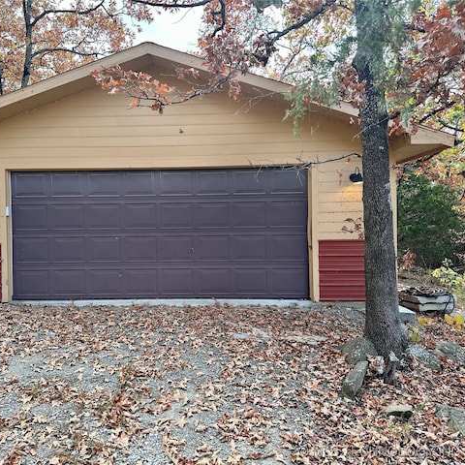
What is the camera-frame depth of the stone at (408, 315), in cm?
583.2
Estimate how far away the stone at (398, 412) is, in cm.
316.0
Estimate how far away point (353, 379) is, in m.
3.510
